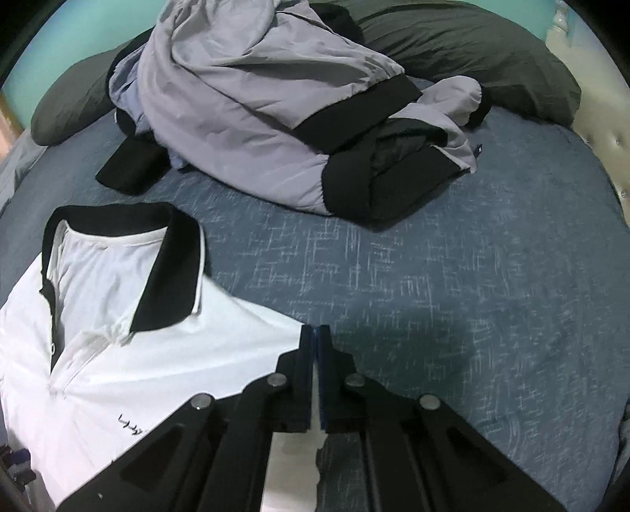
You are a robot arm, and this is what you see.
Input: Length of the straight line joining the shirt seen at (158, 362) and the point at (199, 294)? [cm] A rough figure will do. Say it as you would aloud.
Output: Six centimetres.
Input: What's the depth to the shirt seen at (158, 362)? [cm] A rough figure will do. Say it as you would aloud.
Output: Thirteen centimetres.
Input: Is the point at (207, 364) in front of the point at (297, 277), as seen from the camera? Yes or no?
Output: Yes.
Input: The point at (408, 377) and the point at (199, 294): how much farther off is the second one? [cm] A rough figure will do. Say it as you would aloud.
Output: Two centimetres.
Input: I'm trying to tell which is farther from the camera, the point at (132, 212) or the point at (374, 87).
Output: The point at (374, 87).
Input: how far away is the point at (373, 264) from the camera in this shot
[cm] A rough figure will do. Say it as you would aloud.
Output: Seventeen centimetres.
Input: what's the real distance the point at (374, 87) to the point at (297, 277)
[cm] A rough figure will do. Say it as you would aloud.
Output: Twenty-two centimetres.
